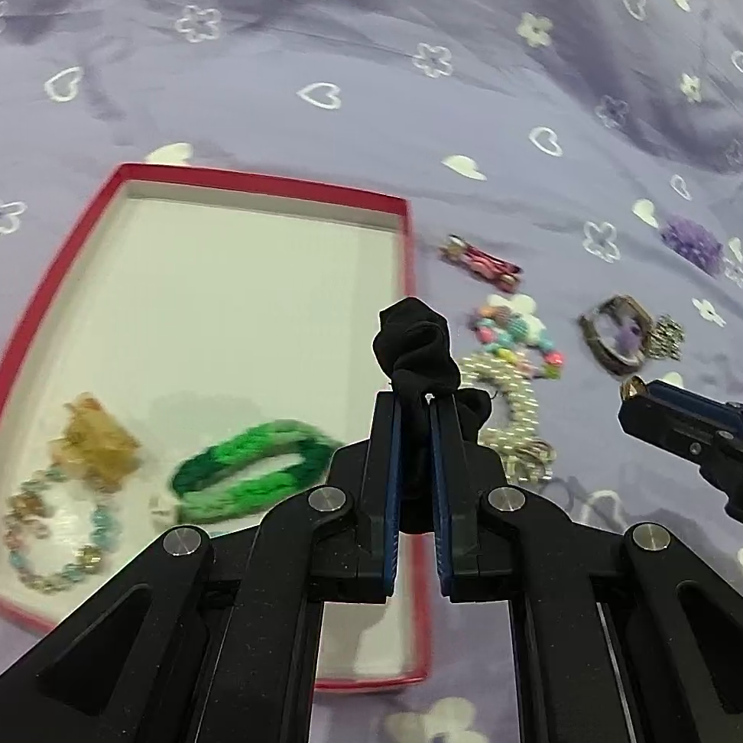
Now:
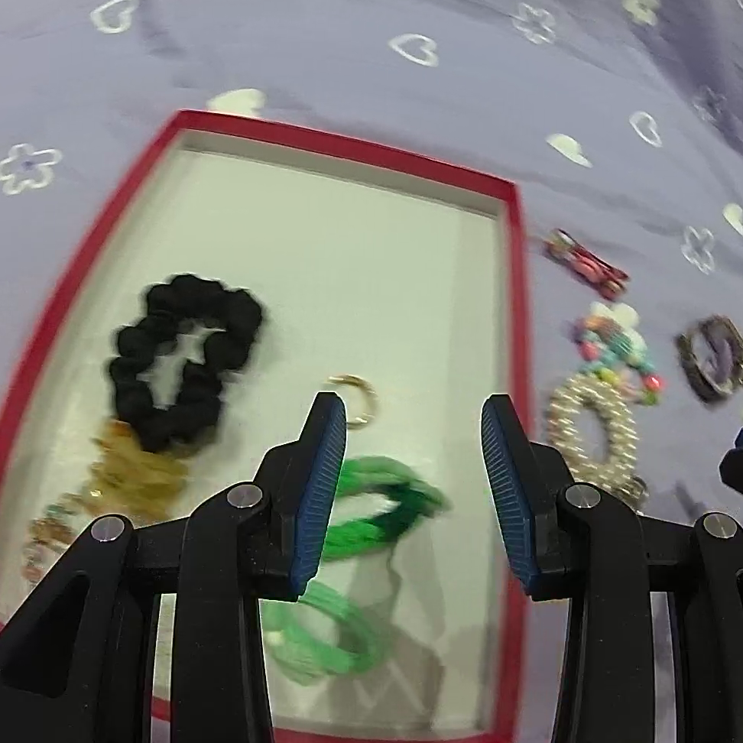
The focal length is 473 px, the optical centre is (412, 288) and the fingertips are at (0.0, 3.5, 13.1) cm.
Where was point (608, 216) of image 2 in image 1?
[503, 220]
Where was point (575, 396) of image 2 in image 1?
[470, 372]
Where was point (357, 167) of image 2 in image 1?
[271, 199]
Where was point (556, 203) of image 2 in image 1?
[450, 214]
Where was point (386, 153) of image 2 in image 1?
[295, 185]
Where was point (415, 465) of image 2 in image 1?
[323, 429]
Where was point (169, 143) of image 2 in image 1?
[115, 192]
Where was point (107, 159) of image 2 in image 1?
[63, 208]
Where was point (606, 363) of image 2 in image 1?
[503, 344]
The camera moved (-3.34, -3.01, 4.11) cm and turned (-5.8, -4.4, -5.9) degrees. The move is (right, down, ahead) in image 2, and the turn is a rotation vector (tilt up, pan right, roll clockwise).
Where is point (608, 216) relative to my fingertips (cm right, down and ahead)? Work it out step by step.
Match in image 1: (503, 220)
Lens distortion: too large to triangulate
Depth by eye ≈ 32.0 cm
Right of the camera ≈ 14.3 cm
Down from the camera ≈ -5.2 cm
From the fingertips = (right, down, depth) - fingertips = (14.3, -5.2, 32.0) - (0.0, 3.5, 13.1) = (14.3, -8.7, 18.9) cm
If I closed now, would that point be between the fingertips? no
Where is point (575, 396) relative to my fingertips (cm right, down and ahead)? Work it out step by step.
Match in image 1: (470, 372)
Lens distortion: too large to triangulate
Depth by eye ≈ 22.9 cm
Right of the camera ≈ 8.4 cm
Down from the camera ≈ 5.6 cm
From the fingertips = (right, down, depth) - fingertips = (8.4, 5.6, 22.9) - (0.0, 3.5, 13.1) = (8.4, 2.1, 9.8) cm
If I closed now, would that point be between the fingertips? no
